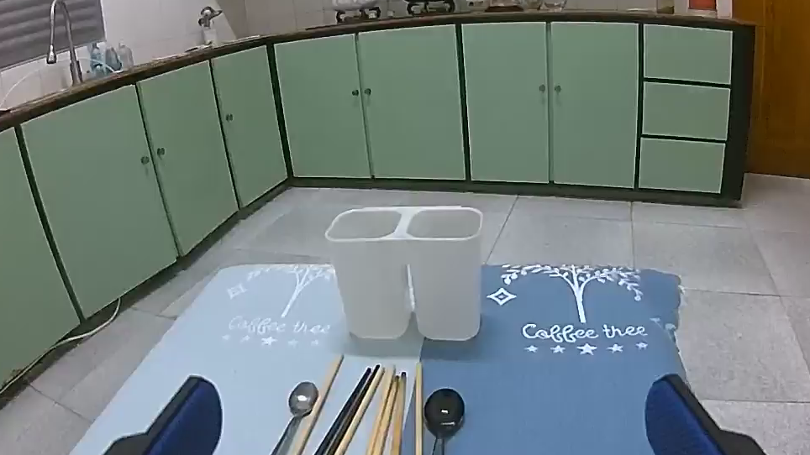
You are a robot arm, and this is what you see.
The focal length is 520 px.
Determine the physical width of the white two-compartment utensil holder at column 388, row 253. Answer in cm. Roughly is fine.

14cm

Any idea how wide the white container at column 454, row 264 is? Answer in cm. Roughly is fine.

7cm

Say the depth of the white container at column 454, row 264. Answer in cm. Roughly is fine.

49cm

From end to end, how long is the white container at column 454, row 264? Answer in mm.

137mm

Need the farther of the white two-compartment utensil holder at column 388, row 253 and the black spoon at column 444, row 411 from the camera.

the white two-compartment utensil holder

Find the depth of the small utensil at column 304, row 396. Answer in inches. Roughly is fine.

18in

